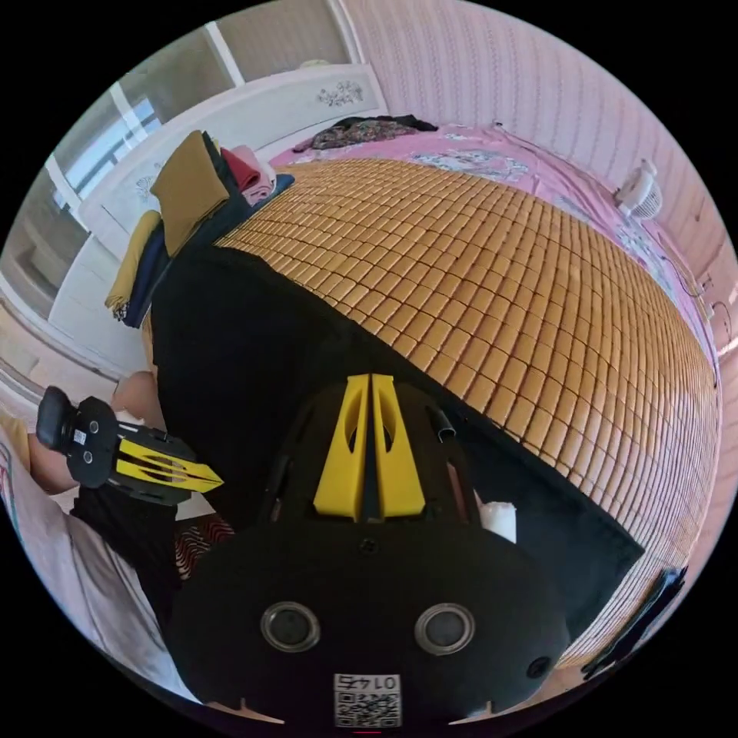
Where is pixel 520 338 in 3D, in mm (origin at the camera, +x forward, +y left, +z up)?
(226, -184, 46)

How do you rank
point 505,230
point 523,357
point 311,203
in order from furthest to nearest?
1. point 311,203
2. point 505,230
3. point 523,357

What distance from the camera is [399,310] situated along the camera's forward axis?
0.267 metres

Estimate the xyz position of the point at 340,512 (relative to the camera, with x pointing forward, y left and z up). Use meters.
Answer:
(0.057, 0.009, -0.041)

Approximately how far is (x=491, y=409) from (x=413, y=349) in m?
0.109

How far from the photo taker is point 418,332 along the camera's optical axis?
25.1cm

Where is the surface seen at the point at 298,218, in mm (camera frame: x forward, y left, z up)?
(394, 163, 354)

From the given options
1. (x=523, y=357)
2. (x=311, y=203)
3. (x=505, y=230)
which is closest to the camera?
(x=523, y=357)

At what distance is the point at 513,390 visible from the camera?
0.207m

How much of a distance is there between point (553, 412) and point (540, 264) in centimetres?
24.3

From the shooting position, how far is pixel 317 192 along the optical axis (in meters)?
0.436

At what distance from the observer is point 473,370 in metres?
0.224

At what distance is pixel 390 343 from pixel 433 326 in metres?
0.058

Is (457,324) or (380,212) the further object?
(380,212)

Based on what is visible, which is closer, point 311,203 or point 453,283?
point 453,283

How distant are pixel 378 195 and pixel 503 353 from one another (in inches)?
16.95

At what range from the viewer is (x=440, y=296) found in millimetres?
266

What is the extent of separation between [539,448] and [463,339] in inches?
5.89

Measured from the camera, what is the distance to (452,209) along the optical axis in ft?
1.092

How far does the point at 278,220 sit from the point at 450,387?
0.529 metres

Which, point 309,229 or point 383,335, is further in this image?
point 309,229

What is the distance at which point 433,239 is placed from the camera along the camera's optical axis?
30.8cm

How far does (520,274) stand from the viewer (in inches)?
10.13
